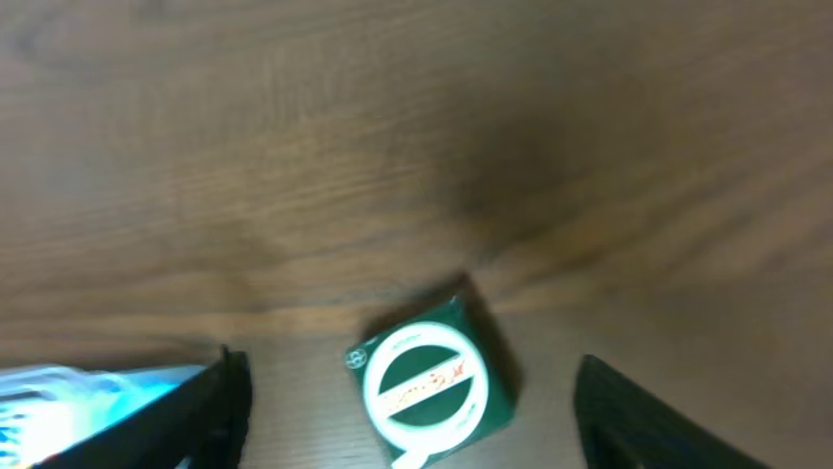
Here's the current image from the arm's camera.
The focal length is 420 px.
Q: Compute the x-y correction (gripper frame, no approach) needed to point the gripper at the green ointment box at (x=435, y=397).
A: It's 0.010 metres right and 0.076 metres down in the gripper's frame.
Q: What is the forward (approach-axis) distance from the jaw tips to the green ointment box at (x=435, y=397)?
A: Around 0.071 metres forward.
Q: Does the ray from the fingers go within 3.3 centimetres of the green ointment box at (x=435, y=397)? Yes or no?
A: No
